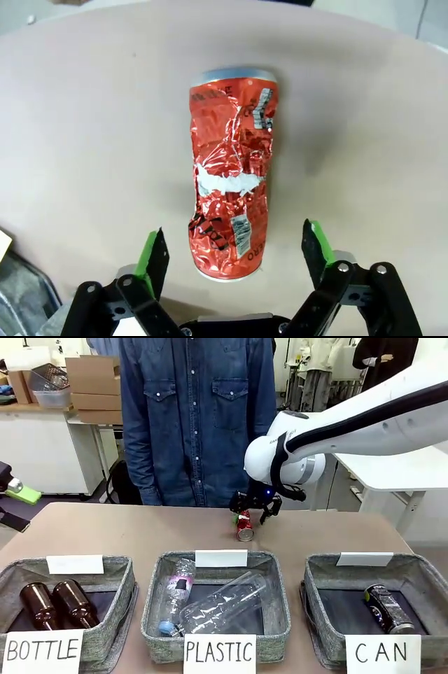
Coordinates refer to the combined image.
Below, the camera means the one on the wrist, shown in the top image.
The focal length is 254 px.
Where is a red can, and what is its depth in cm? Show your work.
Pixel: (230, 199)
Edges: (193, 177), (266, 177)
Size in the image = 266 - 193 = 73 px
Physical size ≈ 4.3 cm
Depth = focal length · physical size / size in the image = 254 · 4.3 / 73 = 15.0 cm
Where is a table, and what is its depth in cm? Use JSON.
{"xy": [84, 126], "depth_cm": 19.7}
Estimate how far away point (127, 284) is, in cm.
9.0
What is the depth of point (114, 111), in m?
0.186
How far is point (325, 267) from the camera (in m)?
0.096
